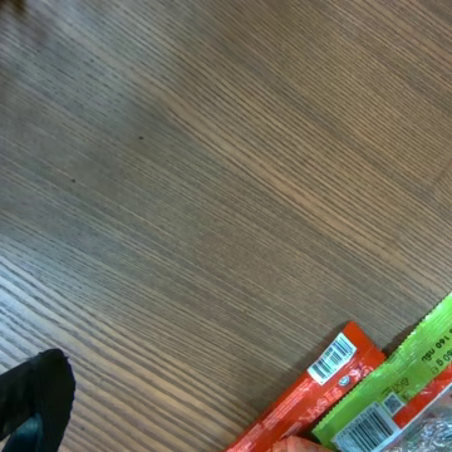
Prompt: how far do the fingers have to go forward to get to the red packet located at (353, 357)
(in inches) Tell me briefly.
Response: About 5.0 inches.

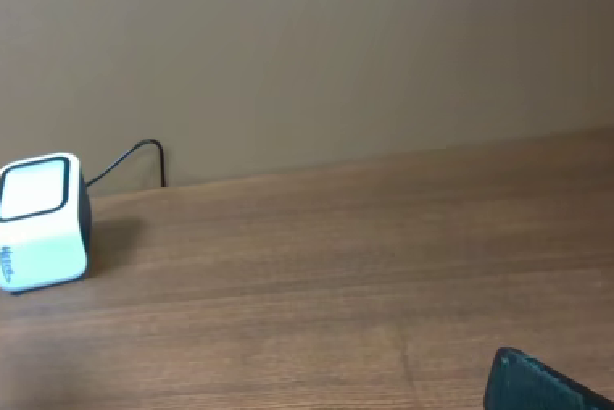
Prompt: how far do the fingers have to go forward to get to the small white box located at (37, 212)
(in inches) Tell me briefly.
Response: About 14.1 inches.

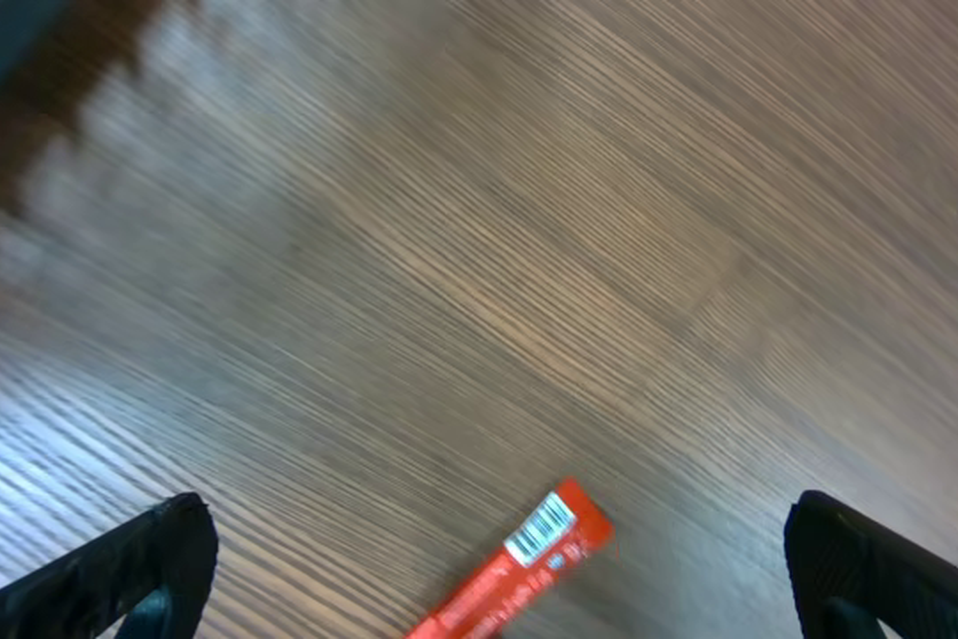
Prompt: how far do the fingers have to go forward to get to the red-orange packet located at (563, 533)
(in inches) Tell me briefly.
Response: About 4.8 inches.

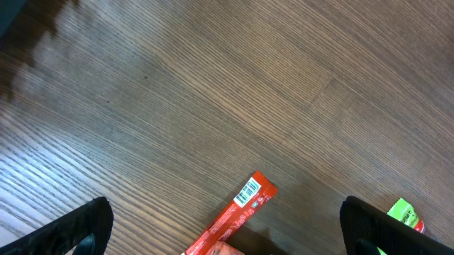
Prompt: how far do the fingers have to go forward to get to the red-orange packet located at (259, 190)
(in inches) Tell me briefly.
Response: About 5.1 inches.

